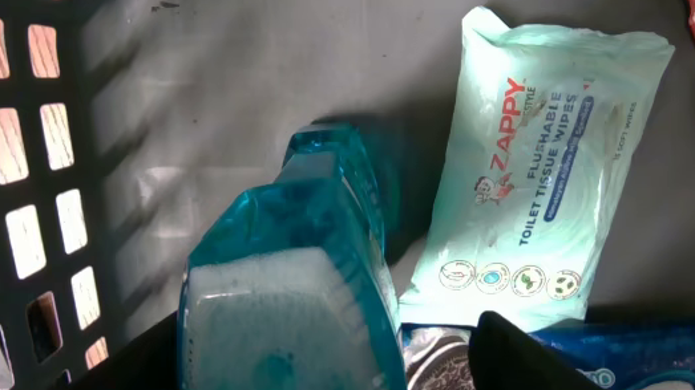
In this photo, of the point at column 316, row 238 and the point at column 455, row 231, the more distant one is the point at column 455, row 231.
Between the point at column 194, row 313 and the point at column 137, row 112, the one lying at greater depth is the point at column 137, row 112.
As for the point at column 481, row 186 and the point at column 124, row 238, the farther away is the point at column 124, row 238.
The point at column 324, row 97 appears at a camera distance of 183 mm.
